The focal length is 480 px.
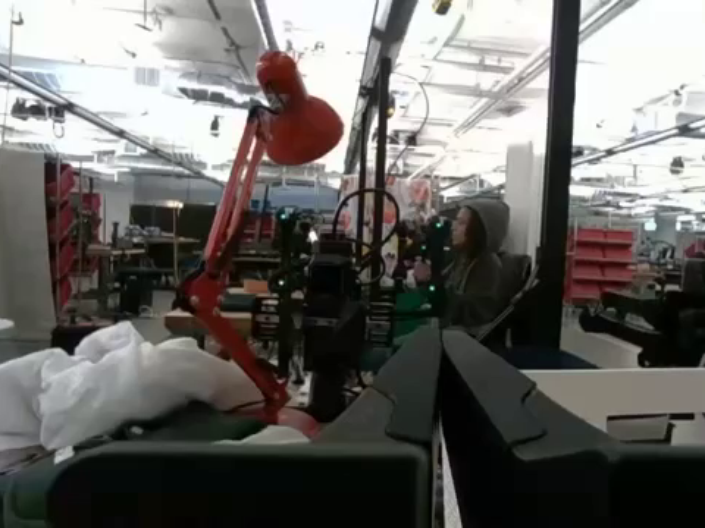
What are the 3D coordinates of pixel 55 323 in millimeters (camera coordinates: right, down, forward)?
(-2599, 526, 4430)

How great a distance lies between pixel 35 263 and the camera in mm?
4334

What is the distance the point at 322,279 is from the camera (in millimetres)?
636

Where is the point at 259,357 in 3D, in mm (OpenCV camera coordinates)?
(-117, 119, 620)

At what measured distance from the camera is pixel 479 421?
0.070 metres

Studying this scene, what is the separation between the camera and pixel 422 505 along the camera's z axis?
0.038m

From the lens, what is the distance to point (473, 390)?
0.072 metres

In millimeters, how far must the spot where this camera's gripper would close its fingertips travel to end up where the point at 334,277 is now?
527

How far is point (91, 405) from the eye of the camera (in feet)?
1.689

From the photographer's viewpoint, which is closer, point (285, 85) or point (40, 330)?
point (285, 85)

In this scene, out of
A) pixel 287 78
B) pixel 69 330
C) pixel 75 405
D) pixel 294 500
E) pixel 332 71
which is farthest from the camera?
pixel 332 71

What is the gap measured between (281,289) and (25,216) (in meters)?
4.537

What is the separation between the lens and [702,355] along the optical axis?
2.313ft

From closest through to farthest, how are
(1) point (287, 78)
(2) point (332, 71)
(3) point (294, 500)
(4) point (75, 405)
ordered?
(3) point (294, 500)
(4) point (75, 405)
(1) point (287, 78)
(2) point (332, 71)

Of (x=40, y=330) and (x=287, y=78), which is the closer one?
(x=287, y=78)

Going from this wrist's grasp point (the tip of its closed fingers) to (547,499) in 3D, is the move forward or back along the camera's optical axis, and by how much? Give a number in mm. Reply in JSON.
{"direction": "back", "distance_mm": 61}

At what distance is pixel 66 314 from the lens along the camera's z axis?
15.542 ft

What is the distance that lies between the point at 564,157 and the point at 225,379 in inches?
24.28

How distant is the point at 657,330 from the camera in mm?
793

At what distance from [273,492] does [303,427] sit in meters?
0.623

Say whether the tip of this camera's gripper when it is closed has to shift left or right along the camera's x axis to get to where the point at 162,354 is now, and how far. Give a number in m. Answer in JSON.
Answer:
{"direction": "left", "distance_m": 0.231}

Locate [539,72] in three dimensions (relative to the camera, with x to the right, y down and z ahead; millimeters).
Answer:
(1888, -1932, 4626)

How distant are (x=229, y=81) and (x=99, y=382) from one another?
5.546 meters

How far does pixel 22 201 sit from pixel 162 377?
4.591 metres

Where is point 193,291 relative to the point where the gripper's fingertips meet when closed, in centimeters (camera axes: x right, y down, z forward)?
(-20.9, 1.3, 48.1)

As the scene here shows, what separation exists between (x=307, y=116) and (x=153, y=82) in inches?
216.32
